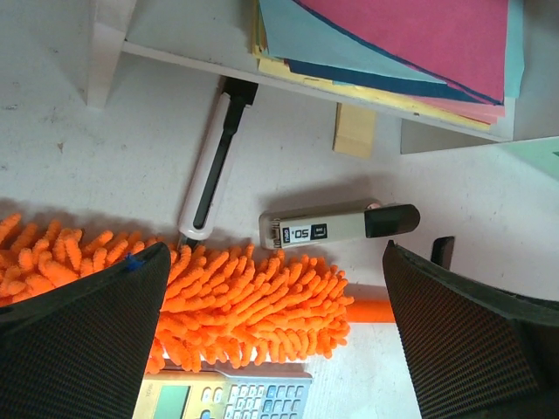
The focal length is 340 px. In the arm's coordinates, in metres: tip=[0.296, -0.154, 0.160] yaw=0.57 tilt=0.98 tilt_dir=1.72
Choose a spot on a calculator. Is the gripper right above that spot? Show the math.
Calculator: at (171, 394)
Going straight down, the gripper lands at: (185, 229)
Gap right in the image ≈ -0.012 m
Gap up in the image ≈ -0.128 m
Image right, in the arm's axes = (cos(yaw), sin(yaw)) = (cos(0.57), sin(0.57)) = (0.842, 0.540)
Image up, in the arm's axes = (-sin(yaw), cos(yaw)) = (-0.540, 0.842)
Move = gap right × image right + gap up × image up = -0.012 × (0.842, 0.540) + (-0.128) × (-0.540, 0.842) = (0.059, -0.114) m
Target = tip + move = (0.296, -0.154) + (0.059, -0.114) = (0.355, -0.268) m
Distance to move = √(0.059² + (-0.114)²) = 0.128 m
Lined up (within 0.02 m)? 0.128 ≥ 0.02, so no
